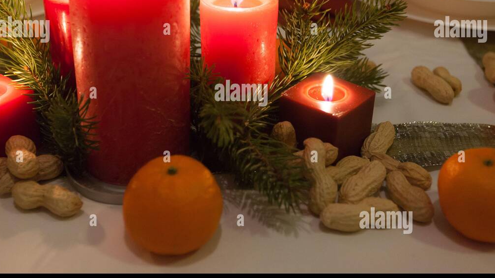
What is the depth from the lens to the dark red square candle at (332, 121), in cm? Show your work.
Edges: (278, 100), (370, 131)
Physical size parallel to the image plane ≈ 9.6 cm
Size in the image = √((370 - 278)² + (131 - 100)²) = 97 px
Focal length ≈ 570 px
Distance = focal length × physical size / size in the image = 570 × 9.6 / 97 = 56.4 cm
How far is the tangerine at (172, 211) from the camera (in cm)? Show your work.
Edges: (175, 154), (175, 255)
Physical size parallel to the image plane ≈ 7.8 cm
Size in the image = 255 - 154 = 101 px
Distance = focal length × physical size / size in the image = 570 × 7.8 / 101 = 44.0 cm
